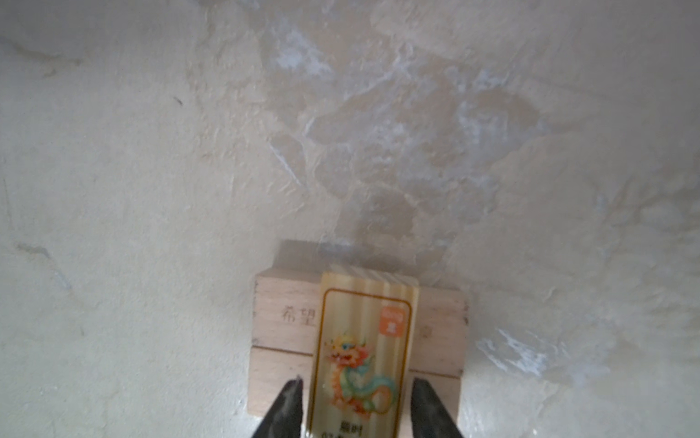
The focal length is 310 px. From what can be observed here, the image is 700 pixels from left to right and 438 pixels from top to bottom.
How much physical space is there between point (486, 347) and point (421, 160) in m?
0.070

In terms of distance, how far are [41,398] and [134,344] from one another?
0.188ft

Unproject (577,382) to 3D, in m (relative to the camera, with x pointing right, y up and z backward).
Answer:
(0.083, -0.056, -0.109)

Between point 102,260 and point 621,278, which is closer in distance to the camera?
point 621,278

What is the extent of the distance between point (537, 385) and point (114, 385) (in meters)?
0.177

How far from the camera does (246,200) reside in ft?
0.414

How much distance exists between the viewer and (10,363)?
0.487 feet

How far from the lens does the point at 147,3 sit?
12.9cm

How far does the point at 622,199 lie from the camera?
0.343ft

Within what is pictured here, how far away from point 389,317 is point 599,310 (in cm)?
7.9

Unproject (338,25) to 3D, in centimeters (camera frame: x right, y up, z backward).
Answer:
(-0.4, 6.7, -11.7)

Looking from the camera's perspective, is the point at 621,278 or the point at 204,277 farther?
the point at 204,277

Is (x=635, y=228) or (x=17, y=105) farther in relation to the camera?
(x=17, y=105)

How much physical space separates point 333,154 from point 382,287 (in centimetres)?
5.3

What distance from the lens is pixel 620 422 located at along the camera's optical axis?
10.8 cm

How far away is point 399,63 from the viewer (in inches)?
4.50

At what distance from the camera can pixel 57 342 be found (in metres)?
0.144

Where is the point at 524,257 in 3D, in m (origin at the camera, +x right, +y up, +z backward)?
(0.063, -0.013, -0.110)

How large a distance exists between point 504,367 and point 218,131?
14.0 centimetres

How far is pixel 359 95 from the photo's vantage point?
11.7 cm

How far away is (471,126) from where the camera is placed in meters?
0.111
